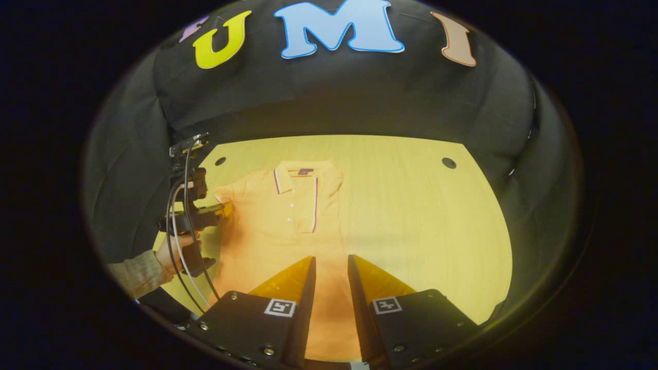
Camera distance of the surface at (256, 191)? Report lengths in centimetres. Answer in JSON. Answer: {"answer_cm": 42.6}
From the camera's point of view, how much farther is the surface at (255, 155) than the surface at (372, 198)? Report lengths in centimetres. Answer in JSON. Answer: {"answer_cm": 17.5}
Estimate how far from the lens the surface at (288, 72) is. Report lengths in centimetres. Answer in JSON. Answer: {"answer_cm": 38.4}
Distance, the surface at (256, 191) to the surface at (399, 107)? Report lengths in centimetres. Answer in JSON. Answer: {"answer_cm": 53.9}
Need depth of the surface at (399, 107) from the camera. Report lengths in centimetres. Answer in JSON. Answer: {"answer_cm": 44.9}
